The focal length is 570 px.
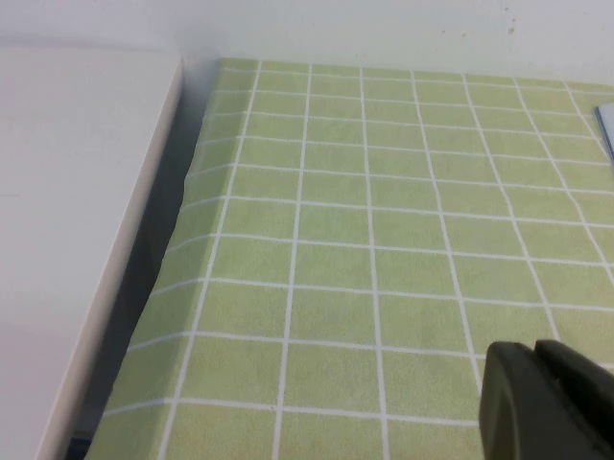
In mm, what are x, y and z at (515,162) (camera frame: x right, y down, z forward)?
(152, -51, 424)

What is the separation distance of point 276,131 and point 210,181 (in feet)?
0.25

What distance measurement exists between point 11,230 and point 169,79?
204mm

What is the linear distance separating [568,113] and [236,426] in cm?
39.0

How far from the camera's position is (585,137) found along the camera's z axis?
0.46 m

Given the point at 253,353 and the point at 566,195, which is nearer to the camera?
the point at 253,353

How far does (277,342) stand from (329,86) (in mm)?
274

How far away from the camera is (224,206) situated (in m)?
0.36

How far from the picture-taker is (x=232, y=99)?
0.46 m

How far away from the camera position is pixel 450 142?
0.44m

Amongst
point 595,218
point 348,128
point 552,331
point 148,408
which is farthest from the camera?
point 348,128

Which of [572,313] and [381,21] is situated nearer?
[572,313]

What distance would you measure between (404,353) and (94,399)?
0.16 metres

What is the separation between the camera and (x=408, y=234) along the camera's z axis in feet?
1.16

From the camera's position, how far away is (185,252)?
0.33 m

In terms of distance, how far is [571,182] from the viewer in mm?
410

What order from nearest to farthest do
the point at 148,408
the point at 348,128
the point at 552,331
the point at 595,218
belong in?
1. the point at 148,408
2. the point at 552,331
3. the point at 595,218
4. the point at 348,128

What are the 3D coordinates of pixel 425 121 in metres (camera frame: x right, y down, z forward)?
(0.093, -0.089, 0.459)

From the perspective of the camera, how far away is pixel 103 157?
39.4 cm

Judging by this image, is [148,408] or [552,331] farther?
[552,331]

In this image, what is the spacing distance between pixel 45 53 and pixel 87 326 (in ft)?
1.01

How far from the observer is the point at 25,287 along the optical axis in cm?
30.3

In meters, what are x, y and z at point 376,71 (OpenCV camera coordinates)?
(0.061, -0.145, 0.517)
